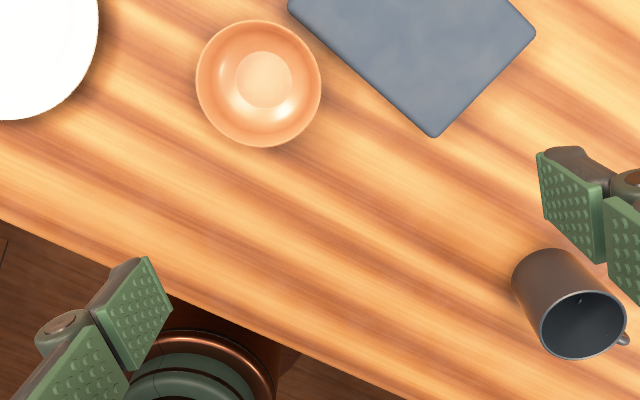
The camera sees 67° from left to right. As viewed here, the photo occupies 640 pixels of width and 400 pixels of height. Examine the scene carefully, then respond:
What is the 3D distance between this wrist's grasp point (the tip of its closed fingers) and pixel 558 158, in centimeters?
7.4

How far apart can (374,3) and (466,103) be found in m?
0.13

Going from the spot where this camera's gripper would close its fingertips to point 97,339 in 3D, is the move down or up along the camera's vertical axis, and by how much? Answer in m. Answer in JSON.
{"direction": "down", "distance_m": 0.027}

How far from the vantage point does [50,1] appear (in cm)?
47.3

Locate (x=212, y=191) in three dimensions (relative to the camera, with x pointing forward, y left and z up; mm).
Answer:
(552, 123, 10)

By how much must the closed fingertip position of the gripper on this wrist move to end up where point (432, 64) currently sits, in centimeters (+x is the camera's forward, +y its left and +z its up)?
(29.3, -10.1, 14.3)

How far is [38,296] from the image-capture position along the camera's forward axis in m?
1.56

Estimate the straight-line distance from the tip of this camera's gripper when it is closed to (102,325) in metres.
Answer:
0.08

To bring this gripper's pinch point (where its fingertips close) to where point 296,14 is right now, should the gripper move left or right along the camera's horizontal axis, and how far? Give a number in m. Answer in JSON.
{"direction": "left", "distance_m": 0.029}

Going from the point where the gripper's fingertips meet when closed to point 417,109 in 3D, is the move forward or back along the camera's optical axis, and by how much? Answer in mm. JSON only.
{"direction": "forward", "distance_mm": 310}

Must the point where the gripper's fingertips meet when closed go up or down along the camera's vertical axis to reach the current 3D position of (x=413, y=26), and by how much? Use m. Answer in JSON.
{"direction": "up", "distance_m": 0.175}

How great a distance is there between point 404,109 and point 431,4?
0.10 meters

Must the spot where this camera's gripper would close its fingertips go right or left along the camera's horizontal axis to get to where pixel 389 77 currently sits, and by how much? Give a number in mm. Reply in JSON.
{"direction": "right", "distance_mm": 60}

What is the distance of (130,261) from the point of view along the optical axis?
171 millimetres

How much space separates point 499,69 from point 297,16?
7.86 inches

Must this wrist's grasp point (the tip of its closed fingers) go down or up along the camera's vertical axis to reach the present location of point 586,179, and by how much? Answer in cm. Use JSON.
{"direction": "up", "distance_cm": 1.8}

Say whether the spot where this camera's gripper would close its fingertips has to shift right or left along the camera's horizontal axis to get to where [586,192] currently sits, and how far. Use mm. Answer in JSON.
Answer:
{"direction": "right", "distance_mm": 64}

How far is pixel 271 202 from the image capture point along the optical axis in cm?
55.5

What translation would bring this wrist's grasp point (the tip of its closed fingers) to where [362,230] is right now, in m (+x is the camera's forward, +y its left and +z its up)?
(0.394, -0.043, -0.023)

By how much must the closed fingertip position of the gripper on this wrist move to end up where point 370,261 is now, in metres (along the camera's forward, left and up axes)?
(0.410, -0.054, -0.061)
